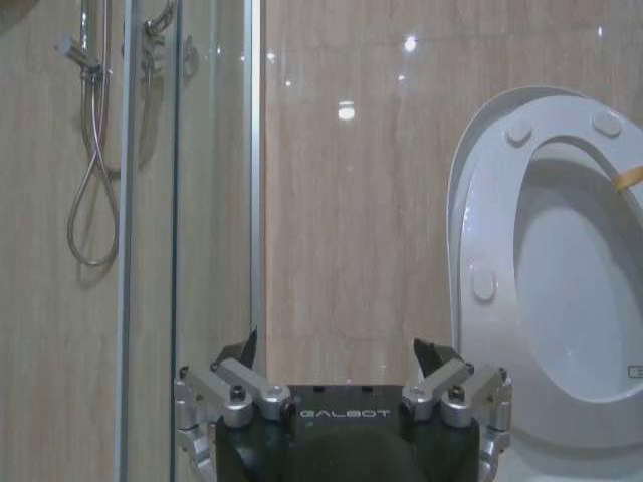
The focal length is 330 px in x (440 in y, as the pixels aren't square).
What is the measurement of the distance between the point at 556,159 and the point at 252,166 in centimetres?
64.3

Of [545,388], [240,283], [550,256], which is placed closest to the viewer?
[545,388]

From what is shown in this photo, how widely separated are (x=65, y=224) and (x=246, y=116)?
0.55 metres

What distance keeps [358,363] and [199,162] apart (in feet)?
1.64

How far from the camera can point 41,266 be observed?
0.88 m

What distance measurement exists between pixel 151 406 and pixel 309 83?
71.0 centimetres

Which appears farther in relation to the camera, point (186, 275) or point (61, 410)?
point (61, 410)

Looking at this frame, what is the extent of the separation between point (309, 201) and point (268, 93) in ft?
0.84

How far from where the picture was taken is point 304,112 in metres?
0.88

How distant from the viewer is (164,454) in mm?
411

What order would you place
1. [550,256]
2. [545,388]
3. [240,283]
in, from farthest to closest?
[240,283] > [550,256] > [545,388]

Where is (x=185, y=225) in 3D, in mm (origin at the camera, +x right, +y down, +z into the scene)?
(-200, -22, 480)

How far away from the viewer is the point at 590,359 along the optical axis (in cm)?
50.6

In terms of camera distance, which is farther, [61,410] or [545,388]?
[61,410]

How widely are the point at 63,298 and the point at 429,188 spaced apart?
0.99 meters

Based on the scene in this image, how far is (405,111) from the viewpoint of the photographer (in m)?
0.85

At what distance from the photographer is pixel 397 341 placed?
2.586 ft

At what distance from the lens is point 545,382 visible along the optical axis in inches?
17.70

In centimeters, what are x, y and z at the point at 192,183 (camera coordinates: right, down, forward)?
(-20.3, -7.4, 51.2)

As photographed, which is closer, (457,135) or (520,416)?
(520,416)

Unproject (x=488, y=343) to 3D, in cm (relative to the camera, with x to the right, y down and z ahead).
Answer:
(24.3, 10.7, 46.4)

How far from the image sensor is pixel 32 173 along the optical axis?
91.2 cm

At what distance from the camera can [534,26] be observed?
2.709 ft
